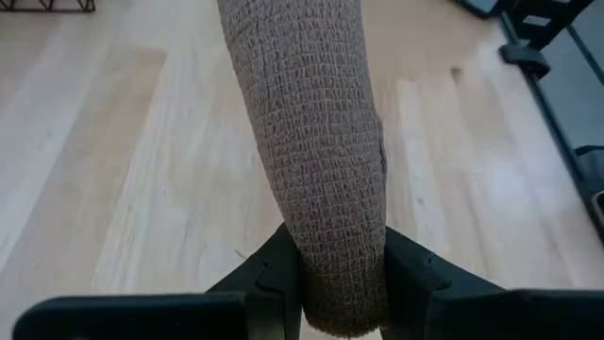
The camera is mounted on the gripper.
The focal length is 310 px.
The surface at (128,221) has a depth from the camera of 0.190 metres.
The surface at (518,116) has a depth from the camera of 0.300 metres.
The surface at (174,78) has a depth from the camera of 0.251 metres.
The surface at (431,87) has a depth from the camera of 0.298 metres.
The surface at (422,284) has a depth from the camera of 0.062 metres.
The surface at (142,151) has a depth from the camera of 0.215 metres.
